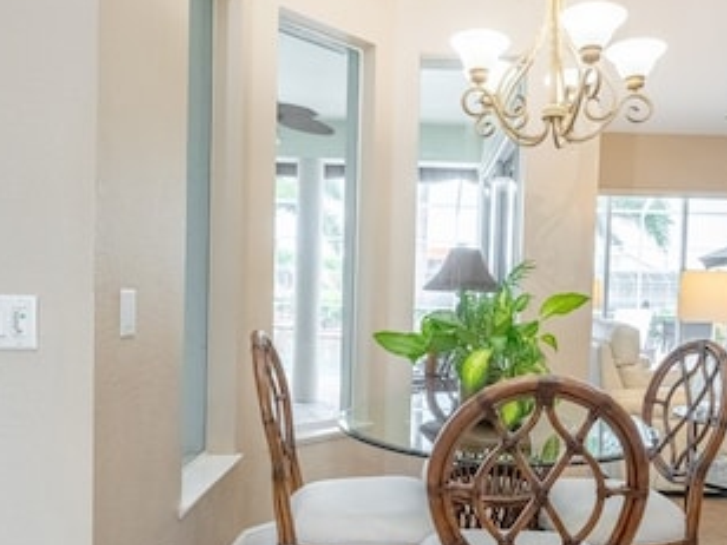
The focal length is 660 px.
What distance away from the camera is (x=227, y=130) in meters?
2.79

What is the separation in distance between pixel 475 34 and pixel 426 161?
51.3 inches

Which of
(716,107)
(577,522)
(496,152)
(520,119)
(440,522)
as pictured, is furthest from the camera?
(716,107)

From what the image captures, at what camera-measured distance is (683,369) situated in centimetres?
266

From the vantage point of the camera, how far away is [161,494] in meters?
1.98

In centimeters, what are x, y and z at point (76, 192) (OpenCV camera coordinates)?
(-64, -18, 158)

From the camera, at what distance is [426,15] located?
350cm

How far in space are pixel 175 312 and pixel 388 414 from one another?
89 cm

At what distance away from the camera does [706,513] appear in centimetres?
347

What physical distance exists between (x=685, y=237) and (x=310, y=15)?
19.0ft

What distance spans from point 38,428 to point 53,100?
0.75m

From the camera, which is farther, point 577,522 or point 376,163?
point 376,163

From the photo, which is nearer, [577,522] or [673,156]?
[577,522]

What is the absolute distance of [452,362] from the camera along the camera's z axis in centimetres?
231

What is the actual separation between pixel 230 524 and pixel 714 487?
2135mm

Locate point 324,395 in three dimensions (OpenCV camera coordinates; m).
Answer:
(-0.19, 0.64, 3.39)

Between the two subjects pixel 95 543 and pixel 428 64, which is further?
pixel 428 64

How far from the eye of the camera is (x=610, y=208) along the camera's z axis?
737 cm

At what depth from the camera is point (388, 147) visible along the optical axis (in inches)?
137

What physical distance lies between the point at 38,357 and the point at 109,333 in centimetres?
16

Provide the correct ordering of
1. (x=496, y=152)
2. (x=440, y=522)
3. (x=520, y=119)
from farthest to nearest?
1. (x=496, y=152)
2. (x=520, y=119)
3. (x=440, y=522)

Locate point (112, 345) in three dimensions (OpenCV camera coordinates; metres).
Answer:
(-0.60, 0.18, 1.67)

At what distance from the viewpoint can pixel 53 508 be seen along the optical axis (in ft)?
5.12
